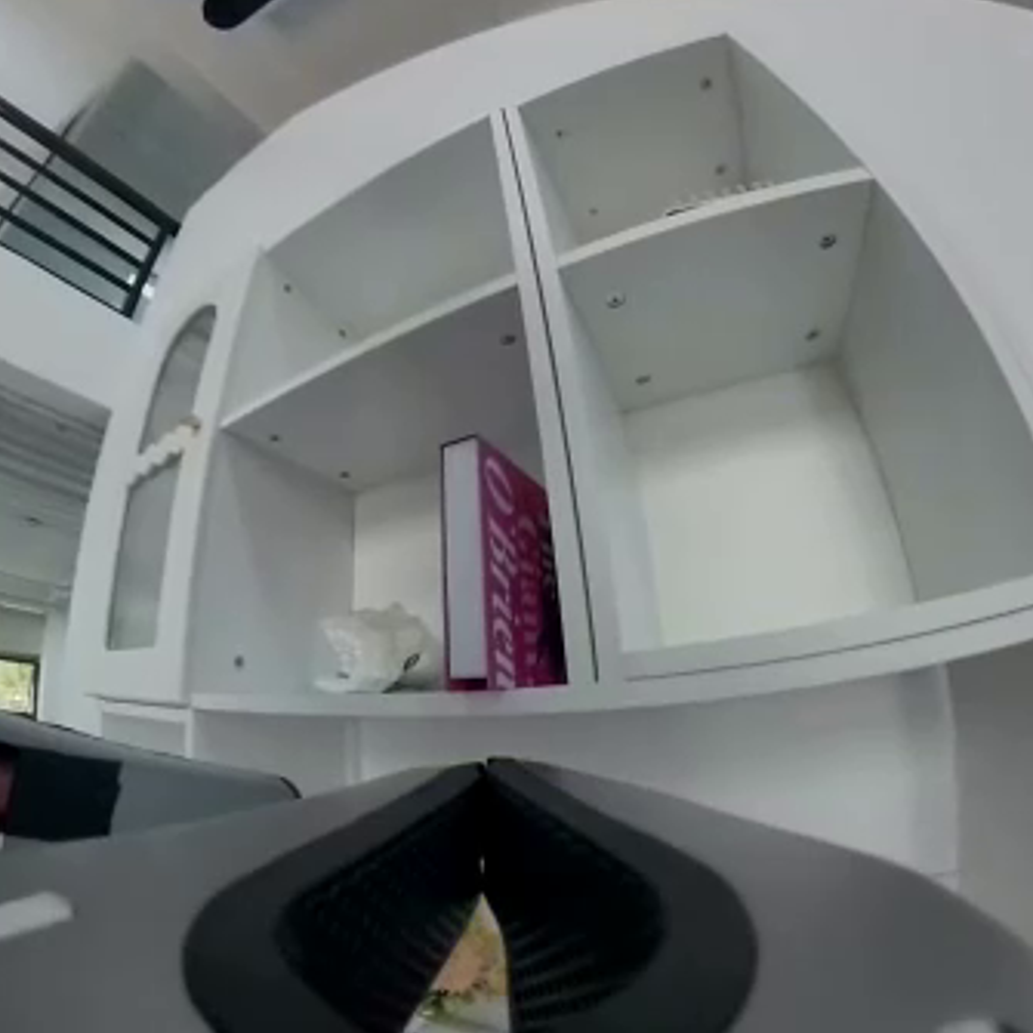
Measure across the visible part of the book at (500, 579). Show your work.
True size ≈ 16.0 cm
Edge pixels: (495, 447), (505, 690)
Apparent size = √((505 - 495)² + (690 - 447)²) = 243 px
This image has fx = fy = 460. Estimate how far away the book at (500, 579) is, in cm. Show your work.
Distance from the camera = focal length × true size / apparent size = 460 × 16.0 / 243 = 30.3 cm
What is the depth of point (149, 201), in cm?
176.5
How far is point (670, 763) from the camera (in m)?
0.414
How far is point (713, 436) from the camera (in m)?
0.475
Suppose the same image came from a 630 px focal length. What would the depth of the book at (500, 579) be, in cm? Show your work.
Distance from the camera = focal length × true size / apparent size = 630 × 16.0 / 243 = 41.5 cm
